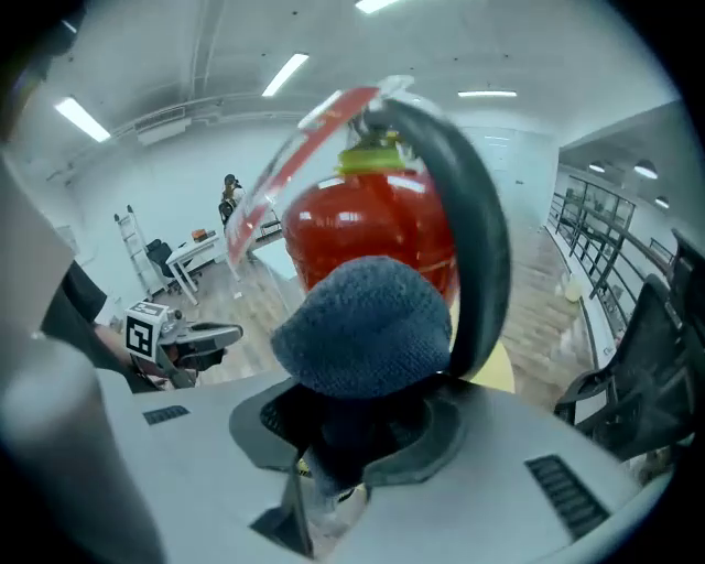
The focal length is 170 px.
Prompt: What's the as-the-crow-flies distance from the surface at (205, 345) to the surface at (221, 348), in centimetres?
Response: I get 4.2 centimetres.

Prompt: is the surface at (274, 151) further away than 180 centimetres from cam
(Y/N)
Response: Y

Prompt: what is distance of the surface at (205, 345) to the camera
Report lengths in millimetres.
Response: 201 millimetres from the camera.

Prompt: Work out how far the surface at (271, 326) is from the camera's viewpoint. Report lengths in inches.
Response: 59.9 inches or so.

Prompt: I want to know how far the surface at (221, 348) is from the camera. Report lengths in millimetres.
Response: Somewhere near 238 millimetres.

